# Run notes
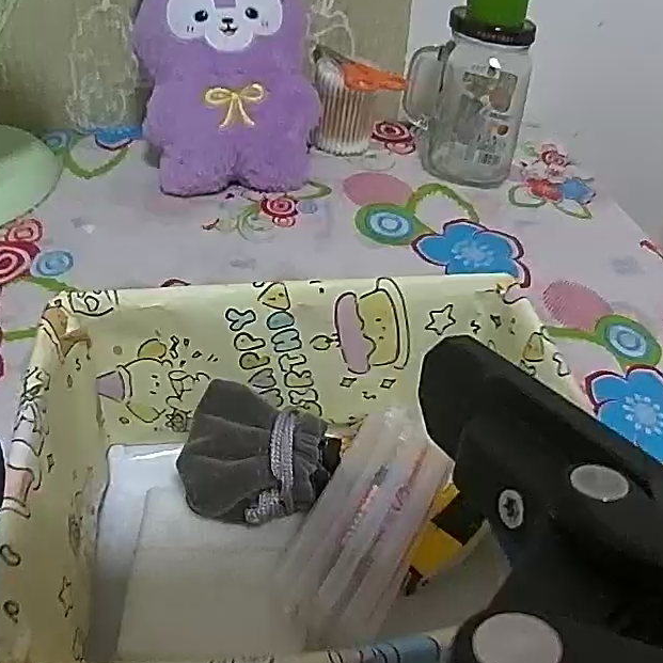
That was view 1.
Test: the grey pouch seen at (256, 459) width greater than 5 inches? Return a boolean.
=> false
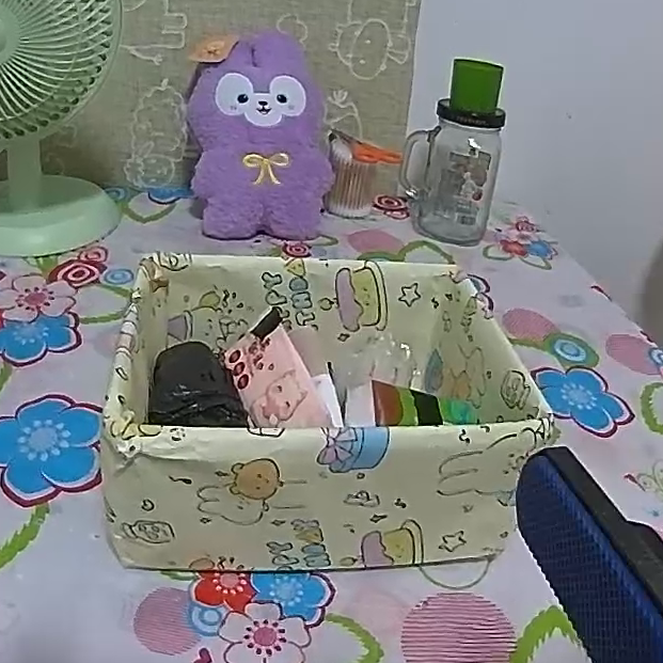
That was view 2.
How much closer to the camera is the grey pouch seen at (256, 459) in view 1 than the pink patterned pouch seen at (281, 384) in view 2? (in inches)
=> 3.4 inches
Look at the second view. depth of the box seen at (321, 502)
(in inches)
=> 10.4 inches
